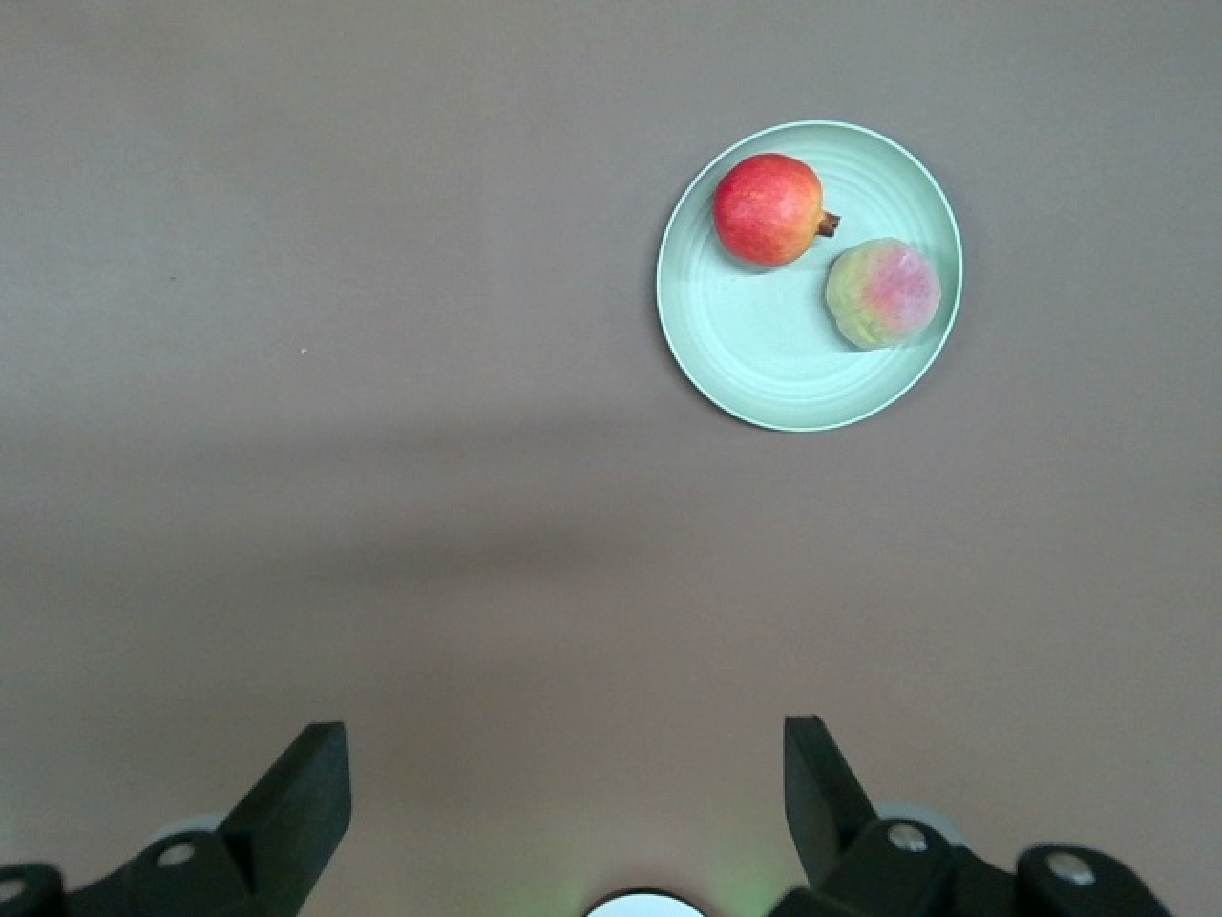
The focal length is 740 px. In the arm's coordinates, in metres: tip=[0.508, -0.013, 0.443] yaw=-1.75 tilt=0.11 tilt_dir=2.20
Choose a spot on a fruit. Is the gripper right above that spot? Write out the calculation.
Fruit: pixel (770, 218)
Spot straight below the gripper: (638, 427)
Error right in the image ≈ 0.091 m
Error up in the image ≈ 0.153 m
Image right, in the arm's axes = (cos(yaw), sin(yaw)) = (cos(-1.75), sin(-1.75)) = (-0.178, -0.984)
Image up, in the arm's axes = (-sin(yaw), cos(yaw)) = (0.984, -0.178)
Move = error right × image right + error up × image up = 0.091 × (-0.178, -0.984) + 0.153 × (0.984, -0.178) = (0.134, -0.117) m
New position = tip + move = (0.508, -0.013) + (0.134, -0.117) = (0.642, -0.130) m
Length of the move = √(0.134² + (-0.117)²) = 0.178 m
Lined up (within 0.02 m)? 0.178 ≥ 0.02, so no
